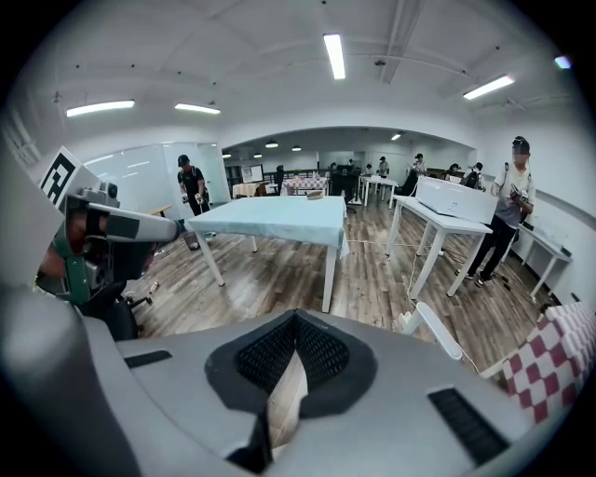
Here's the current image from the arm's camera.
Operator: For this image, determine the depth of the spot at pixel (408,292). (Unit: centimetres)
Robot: The camera is 110.6 centimetres from the spot at pixel (408,292).
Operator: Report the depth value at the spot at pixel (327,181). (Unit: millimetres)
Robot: Maybe 3095 millimetres.
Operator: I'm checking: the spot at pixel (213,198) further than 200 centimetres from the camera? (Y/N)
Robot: Y.
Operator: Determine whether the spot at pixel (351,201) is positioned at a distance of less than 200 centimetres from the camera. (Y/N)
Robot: N.
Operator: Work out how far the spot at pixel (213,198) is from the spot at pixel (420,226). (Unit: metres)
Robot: Roughly 6.262 metres.
